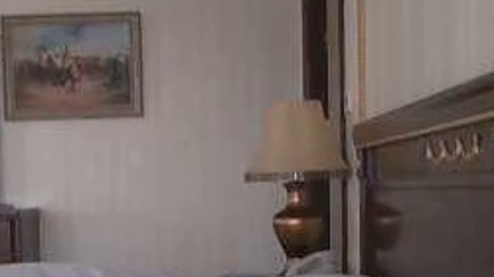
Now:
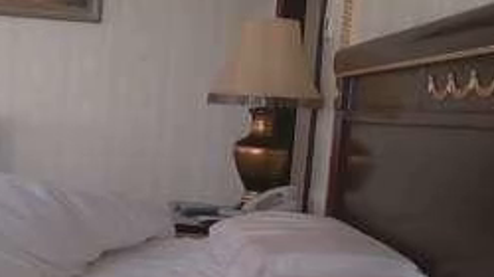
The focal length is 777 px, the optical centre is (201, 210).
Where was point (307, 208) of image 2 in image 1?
[345, 270]
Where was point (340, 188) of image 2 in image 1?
[371, 249]
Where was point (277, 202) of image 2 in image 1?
[316, 266]
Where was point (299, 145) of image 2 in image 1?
[334, 212]
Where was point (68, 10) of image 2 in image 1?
[113, 109]
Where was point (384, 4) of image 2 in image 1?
[389, 82]
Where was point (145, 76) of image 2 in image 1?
[188, 161]
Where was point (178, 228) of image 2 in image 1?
out of view
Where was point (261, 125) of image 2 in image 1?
[296, 197]
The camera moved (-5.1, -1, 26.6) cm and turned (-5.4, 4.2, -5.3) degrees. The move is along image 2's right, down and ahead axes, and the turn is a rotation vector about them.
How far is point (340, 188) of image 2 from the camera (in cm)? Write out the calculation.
Match in image 1: (371, 249)
Lens distortion: small
With the camera's turn undone = (371, 249) rotated by (5.4, -4.2, 5.3) degrees = (311, 188)
Shift in x = 311 - 340 = -29 px
Pixels from centre = 311 - 201 = 110 px
Depth = (focal length * move right - pixels from centre * move ahead) / shift = (777 * (-5.1) - 110 * 26.6) / (-29) = (-3962.7 - 2926) / (-29) = -6888.7 / (-29) = 237.5 cm
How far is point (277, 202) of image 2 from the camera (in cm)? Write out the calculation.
Match in image 1: (316, 266)
Lens distortion: small
With the camera's turn undone = (316, 266) rotated by (5.4, -4.2, 5.3) degrees = (256, 200)
Shift in x = 256 - 277 = -21 px
Pixels from centre = 256 - 201 = 55 px
Depth = (focal length * move right - pixels from centre * move ahead) / shift = (777 * (-5.1) - 55 * 26.6) / (-21) = (-3962.7 - 1463) / (-21) = -5425.7 / (-21) = 258.4 cm
